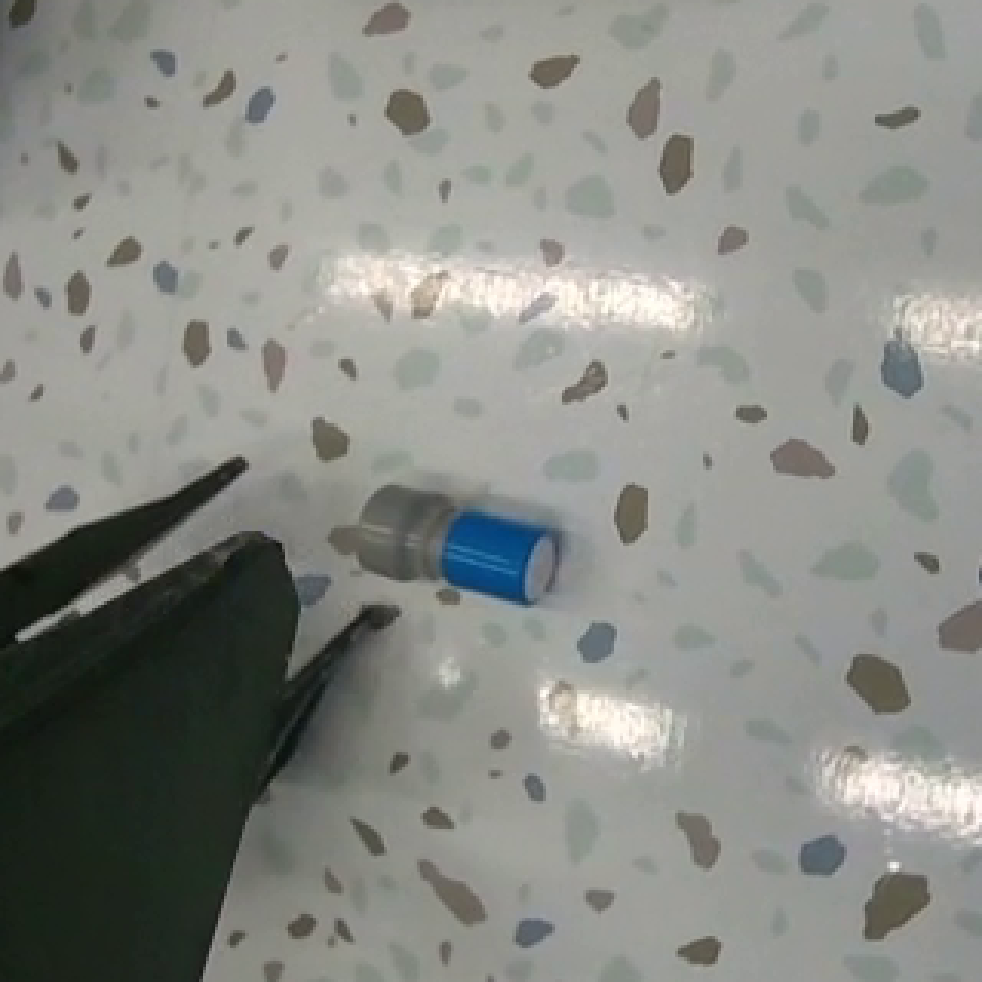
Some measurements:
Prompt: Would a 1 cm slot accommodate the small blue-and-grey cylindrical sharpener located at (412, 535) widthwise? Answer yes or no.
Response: No.

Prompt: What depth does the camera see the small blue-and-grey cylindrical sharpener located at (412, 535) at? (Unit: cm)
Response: 41.1

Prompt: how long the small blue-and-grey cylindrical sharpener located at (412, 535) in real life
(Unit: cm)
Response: 6.8

